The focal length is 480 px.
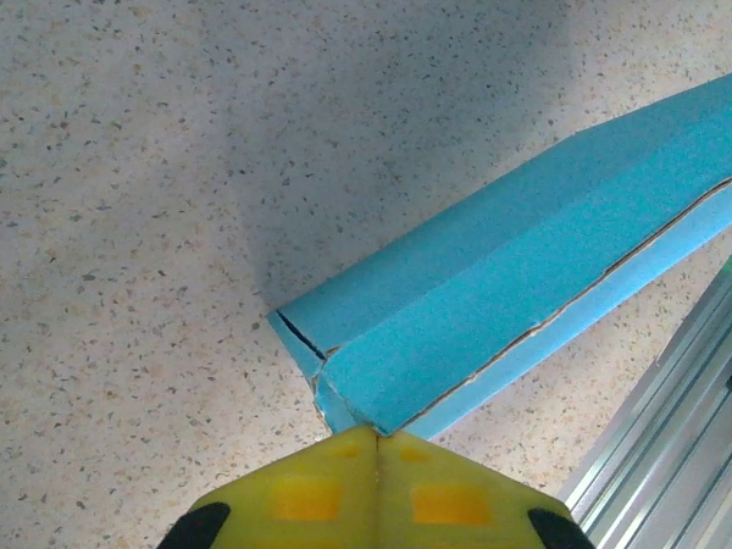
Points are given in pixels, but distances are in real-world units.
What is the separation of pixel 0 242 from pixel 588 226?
8.80 inches

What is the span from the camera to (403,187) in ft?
0.82

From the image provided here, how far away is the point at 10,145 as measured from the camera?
0.20 metres

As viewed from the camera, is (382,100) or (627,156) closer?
(627,156)

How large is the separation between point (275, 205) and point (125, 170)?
0.07 meters

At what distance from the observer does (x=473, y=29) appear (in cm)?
26.7

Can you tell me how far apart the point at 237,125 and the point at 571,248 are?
16.9 cm

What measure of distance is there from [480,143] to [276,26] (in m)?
0.12

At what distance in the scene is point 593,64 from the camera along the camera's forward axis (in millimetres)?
289

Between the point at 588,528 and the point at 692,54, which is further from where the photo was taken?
the point at 692,54

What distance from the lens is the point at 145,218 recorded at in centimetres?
21.4

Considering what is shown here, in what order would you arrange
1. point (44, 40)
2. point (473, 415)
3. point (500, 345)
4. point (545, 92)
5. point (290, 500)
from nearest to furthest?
point (290, 500) → point (500, 345) → point (44, 40) → point (473, 415) → point (545, 92)

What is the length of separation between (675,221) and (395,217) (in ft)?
0.47

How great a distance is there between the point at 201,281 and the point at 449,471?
17.4cm

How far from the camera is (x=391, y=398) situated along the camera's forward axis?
0.10 metres

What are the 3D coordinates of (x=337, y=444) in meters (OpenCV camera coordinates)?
(-0.005, 0.029, 0.081)

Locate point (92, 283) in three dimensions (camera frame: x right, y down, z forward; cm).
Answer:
(-11.9, 0.4, 20.6)

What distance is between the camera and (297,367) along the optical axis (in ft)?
0.75

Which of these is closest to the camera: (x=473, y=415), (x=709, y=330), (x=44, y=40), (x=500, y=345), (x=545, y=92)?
(x=500, y=345)

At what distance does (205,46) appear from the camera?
0.739 feet

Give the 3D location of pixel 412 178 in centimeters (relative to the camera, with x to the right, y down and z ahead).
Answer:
(2.5, -5.0, 25.1)

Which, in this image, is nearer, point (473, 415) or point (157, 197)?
point (157, 197)

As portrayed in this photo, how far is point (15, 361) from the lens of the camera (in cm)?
19.7
